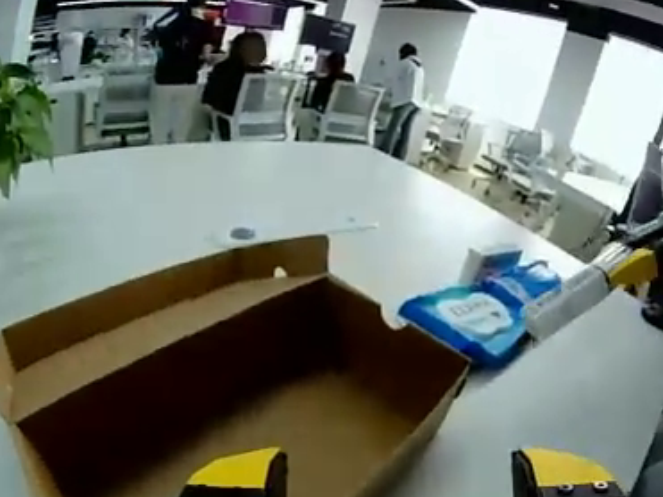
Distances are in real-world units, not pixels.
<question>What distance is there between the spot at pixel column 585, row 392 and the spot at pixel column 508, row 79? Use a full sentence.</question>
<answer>Measured in 3D, the distance from the spot at pixel column 585, row 392 to the spot at pixel column 508, row 79 is 548.8 cm.</answer>
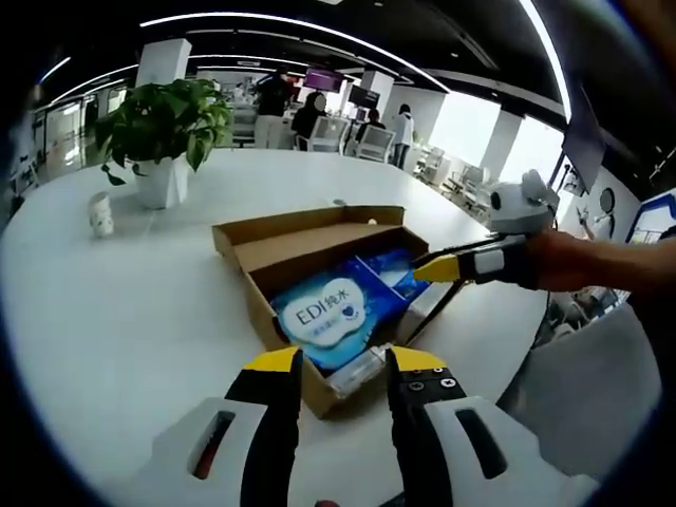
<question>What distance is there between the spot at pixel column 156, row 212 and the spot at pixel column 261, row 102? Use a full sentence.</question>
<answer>Measured in 3D, the distance from the spot at pixel column 156, row 212 to the spot at pixel column 261, row 102 is 256.4 cm.</answer>
